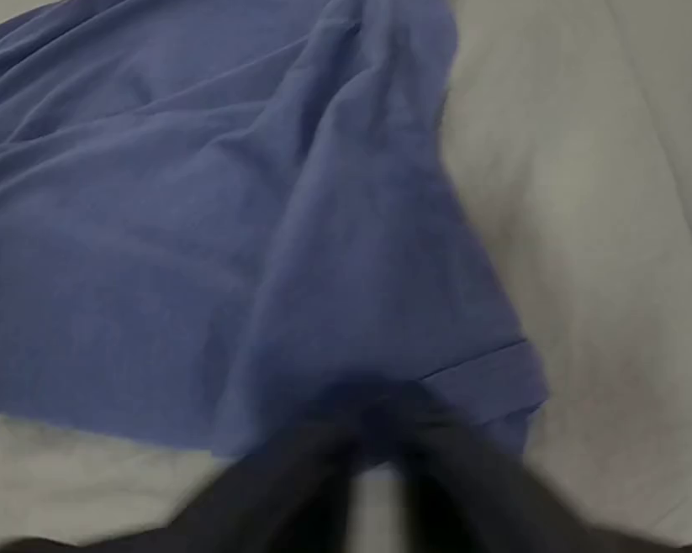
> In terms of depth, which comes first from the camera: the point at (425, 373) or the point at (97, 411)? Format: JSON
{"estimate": "point at (425, 373)"}
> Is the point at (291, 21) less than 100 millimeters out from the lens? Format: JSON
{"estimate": false}
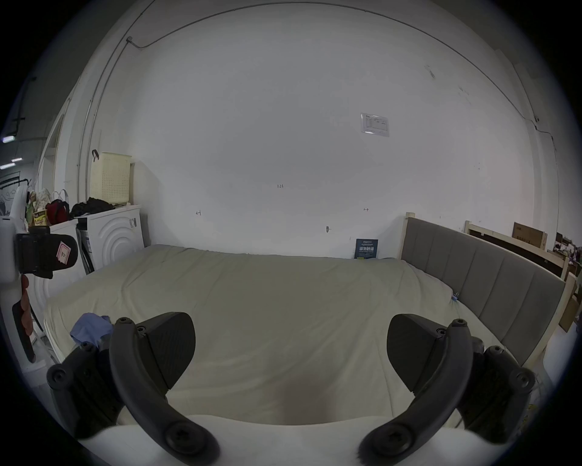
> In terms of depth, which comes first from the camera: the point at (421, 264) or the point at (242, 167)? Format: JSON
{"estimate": "point at (421, 264)"}
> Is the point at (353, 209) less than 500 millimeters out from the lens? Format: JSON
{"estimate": false}
